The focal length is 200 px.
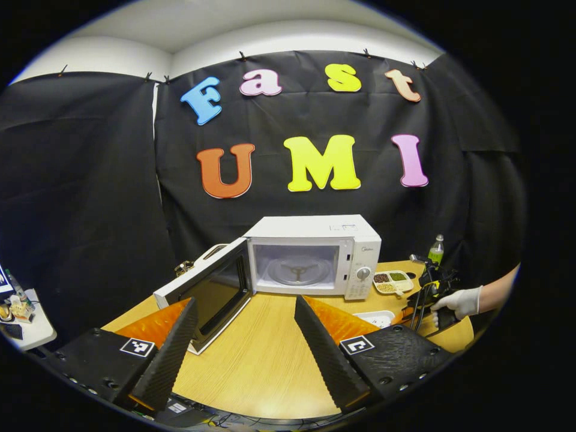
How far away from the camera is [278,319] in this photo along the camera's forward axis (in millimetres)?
471

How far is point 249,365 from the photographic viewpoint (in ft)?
0.964

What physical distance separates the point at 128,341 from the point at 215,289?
0.395 metres

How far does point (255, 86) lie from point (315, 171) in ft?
1.938

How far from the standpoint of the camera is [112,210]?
2.019 ft

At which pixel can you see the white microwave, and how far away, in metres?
[315,239], 0.505 metres

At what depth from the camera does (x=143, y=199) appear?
2.491ft

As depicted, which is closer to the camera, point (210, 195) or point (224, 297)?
point (224, 297)

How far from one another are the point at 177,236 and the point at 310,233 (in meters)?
0.792

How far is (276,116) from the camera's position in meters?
0.804

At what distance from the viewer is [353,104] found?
2.456 feet

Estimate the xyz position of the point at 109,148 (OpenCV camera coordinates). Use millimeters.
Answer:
(-820, -386, 558)

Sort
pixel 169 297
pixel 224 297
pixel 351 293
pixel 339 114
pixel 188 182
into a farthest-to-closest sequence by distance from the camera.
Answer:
pixel 188 182 → pixel 339 114 → pixel 351 293 → pixel 224 297 → pixel 169 297

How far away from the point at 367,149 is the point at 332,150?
0.170 m

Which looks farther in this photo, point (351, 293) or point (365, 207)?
point (365, 207)

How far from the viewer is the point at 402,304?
1.505 ft

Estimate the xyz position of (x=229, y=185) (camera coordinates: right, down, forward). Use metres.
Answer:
(-0.276, -0.167, 0.875)

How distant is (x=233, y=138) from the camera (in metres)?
0.837
